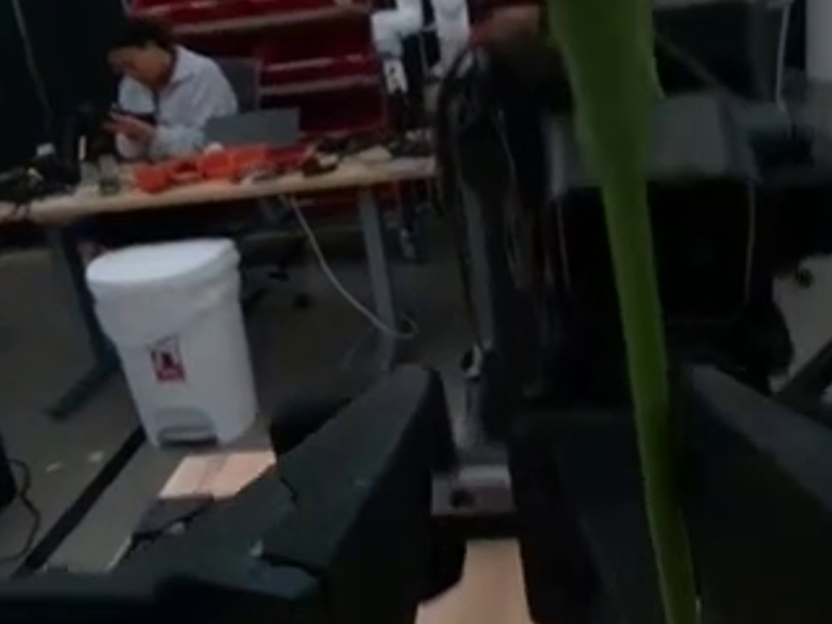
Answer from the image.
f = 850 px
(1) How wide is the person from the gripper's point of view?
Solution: 1.4 ft
